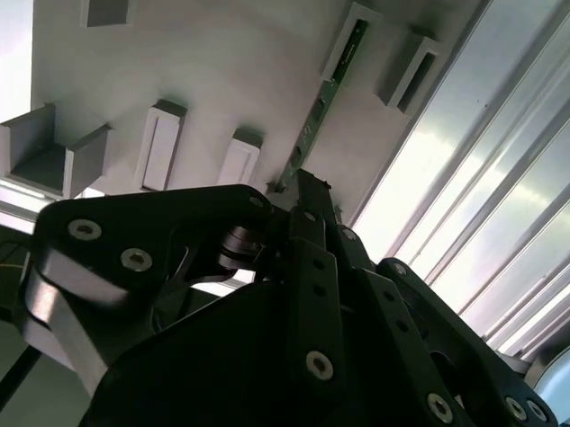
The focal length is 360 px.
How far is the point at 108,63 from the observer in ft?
0.63

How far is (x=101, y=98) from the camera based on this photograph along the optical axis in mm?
203

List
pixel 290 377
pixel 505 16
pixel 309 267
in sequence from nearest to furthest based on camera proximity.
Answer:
pixel 290 377 → pixel 309 267 → pixel 505 16

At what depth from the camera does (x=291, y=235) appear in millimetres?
108

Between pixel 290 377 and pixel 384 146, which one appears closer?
pixel 290 377

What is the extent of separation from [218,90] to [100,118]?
74 millimetres

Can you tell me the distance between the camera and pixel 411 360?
7.5cm

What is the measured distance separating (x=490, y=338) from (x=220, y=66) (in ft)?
0.99

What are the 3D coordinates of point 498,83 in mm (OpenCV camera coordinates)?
(120, -73, 198)

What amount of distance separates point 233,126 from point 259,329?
155mm

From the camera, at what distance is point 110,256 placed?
7.2 centimetres

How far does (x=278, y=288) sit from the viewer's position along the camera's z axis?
0.298 feet

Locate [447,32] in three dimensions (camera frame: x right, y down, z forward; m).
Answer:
(0.084, -0.093, 0.181)

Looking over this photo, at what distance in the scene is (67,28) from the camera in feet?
0.60

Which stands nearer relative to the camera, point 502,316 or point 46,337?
point 46,337

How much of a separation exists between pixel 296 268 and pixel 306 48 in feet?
0.46

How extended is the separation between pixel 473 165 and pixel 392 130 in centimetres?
6.1

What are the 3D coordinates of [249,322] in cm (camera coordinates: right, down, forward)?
(-0.8, 2.3, 7.7)

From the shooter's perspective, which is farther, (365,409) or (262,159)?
(262,159)

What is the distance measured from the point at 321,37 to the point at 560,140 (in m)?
0.16

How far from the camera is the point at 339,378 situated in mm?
65

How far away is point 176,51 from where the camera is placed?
18.9 cm

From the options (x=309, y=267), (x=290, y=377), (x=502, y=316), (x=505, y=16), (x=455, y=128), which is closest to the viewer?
(x=290, y=377)
